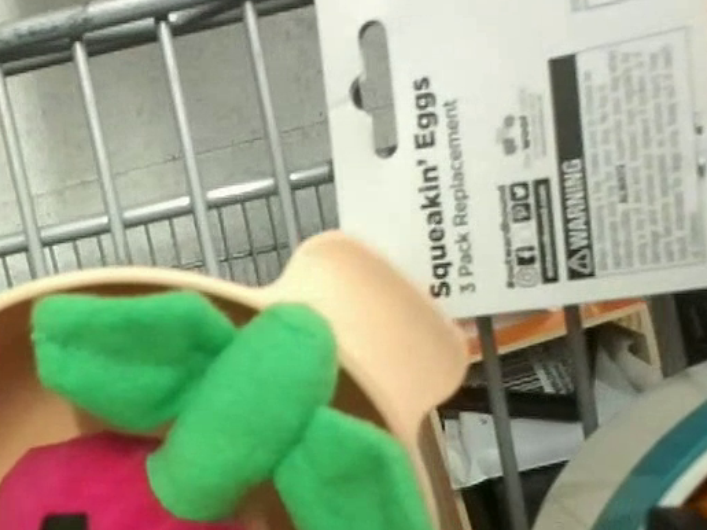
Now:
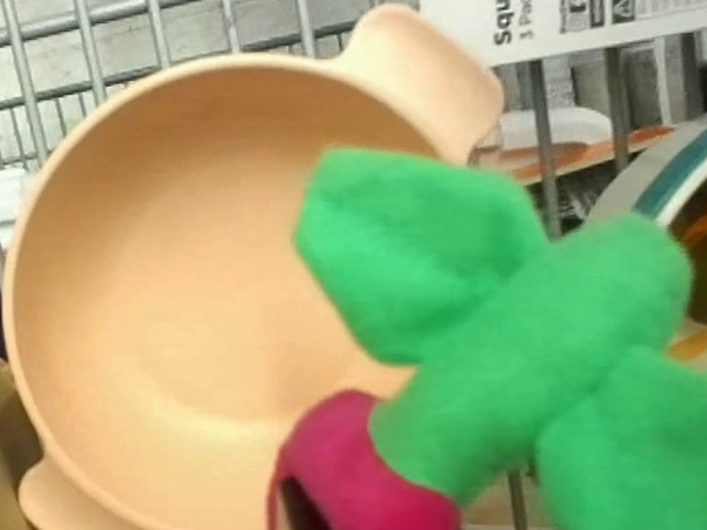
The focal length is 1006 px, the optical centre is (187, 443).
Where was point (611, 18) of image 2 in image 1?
[566, 273]
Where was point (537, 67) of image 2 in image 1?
[482, 323]
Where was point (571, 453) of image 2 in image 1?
moved
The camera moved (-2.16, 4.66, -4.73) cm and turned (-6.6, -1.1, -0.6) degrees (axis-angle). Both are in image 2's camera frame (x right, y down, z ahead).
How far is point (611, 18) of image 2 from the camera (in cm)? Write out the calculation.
Match in image 1: (566, 273)
Lens distortion: small
Without the rotation = (566, 273) rotated by (6.6, 1.1, 0.6) degrees = (601, 153)
Shift in y = 153 - 18 = 135 px
Pixels from centre = 153 - 443 = -290 px
Depth = (focal length × move down - pixels from centre × move ahead) / shift = (1006 × 4.66 - (-290) × (-4.73)) / 135 = (4687.96 - 1371.7) / 135 = 3316.26 / 135 = 24.6 cm
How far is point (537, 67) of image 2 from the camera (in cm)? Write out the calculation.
Match in image 1: (482, 323)
Lens distortion: small
Without the rotation = (482, 323) rotated by (6.6, 1.1, 0.6) degrees = (511, 206)
Shift in y = 206 - 67 = 139 px
Pixels from centre = 206 - 443 = -237 px
Depth = (focal length × move down - pixels from centre × move ahead) / shift = (1006 × 4.66 - (-237) × (-4.73)) / 139 = (4687.96 - 1121.01) / 139 = 3566.95 / 139 = 25.7 cm
